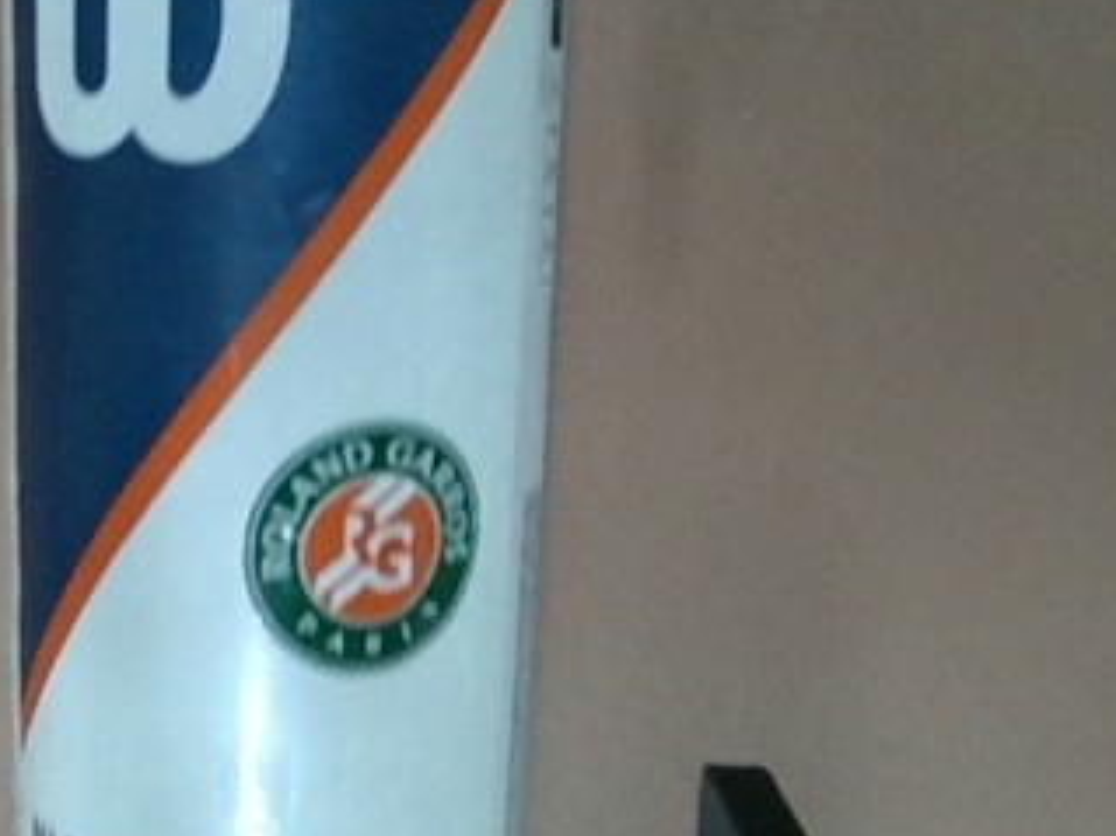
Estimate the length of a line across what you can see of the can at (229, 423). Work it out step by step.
Actual size ≈ 6.6 cm
Endpoints: (15, 423), (544, 423)
Apparent size = 544 - 15 = 529 px
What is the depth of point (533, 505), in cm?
17.8
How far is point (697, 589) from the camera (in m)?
0.234
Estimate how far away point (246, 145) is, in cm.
14.8
